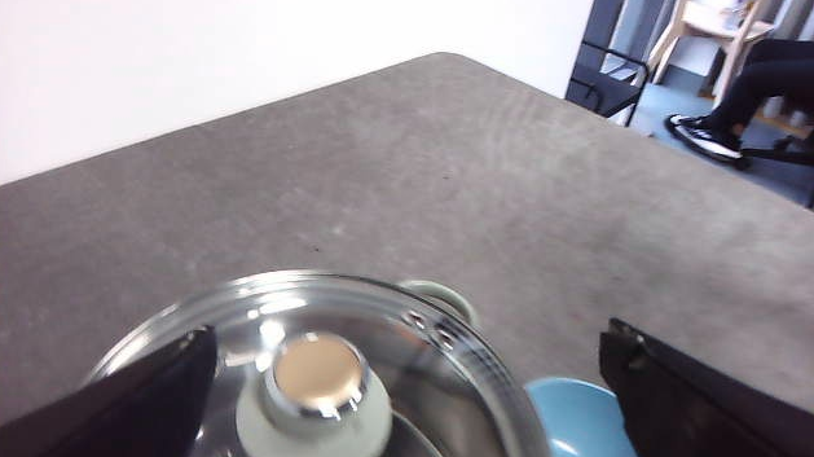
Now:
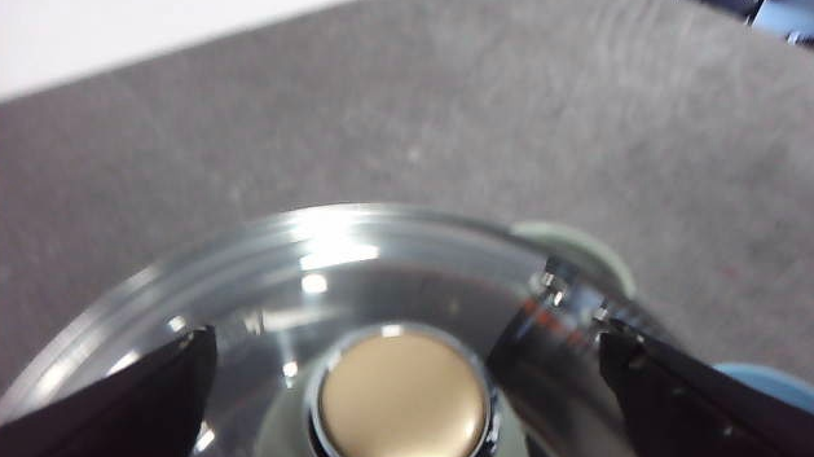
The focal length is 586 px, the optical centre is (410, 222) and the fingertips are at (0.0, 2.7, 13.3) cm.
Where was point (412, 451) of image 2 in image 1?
[321, 395]
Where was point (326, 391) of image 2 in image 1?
[277, 368]
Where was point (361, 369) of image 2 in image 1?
[296, 357]
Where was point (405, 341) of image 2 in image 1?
[320, 343]
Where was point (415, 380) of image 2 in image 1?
[324, 362]
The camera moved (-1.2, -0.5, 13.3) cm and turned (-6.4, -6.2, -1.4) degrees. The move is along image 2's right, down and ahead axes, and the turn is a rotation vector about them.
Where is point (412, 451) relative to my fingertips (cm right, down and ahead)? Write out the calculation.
In image 1: (321, 395)
Lens distortion: small
Corrected for the turn = (321, 395) rotated by (6.4, 6.2, 1.4) degrees = (383, 323)
Shift in y = 323 - 451 = -128 px
Pixels from centre = 323 - 222 = 101 px
Depth = (focal length × move down - pixels from centre × move ahead) / shift = (586 × (-0.5) - 101 × 13.3) / (-128) = (-293 - 1343.3) / (-128) = -1636.3 / (-128) = 12.8 cm
Right of the camera = (x - centre x) × depth / focal length = (412 - 410) × 12.8 / 586 = 0.0 cm
Down from the camera = (y - centre y) × depth / focal length = (451 - 222) × 12.8 / 586 = 5.0 cm
From the fingertips = (right, down, depth) - fingertips = (0.0, 5.0, 12.8) - (0.0, 2.7, 13.3) = (0.0, 2.3, -0.5) cm
Between the fingers? no
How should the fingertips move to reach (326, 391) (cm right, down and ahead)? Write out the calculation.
In image 1: (277, 368)
Lens distortion: small
Corrected for the turn = (277, 368) rotated by (6.4, 6.2, 1.4) degrees = (342, 296)
Shift in y = 296 - 391 = -95 px
Pixels from centre = 296 - 222 = 74 px
Depth = (focal length × move down - pixels from centre × move ahead) / shift = (586 × (-0.5) - 74 × 13.3) / (-95) = (-293 - 984.2) / (-95) = -1277.2 / (-95) = 13.4 cm
Right of the camera = (x - centre x) × depth / focal length = (326 - 410) × 13.4 / 586 = -1.9 cm
Down from the camera = (y - centre y) × depth / focal length = (391 - 222) × 13.4 / 586 = 3.9 cm
From the fingertips = (right, down, depth) - fingertips = (-1.9, 3.9, 13.4) - (0.0, 2.7, 13.3) = (-1.9, 1.2, 0.1) cm
Between the fingers? maybe
